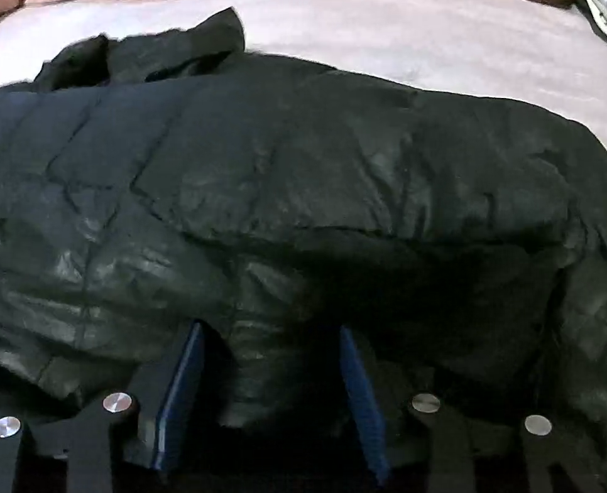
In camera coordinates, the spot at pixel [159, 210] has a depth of 0.123 m.
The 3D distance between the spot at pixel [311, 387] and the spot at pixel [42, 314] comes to 0.094 m.
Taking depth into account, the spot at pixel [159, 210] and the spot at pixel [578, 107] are 0.308 m apart.
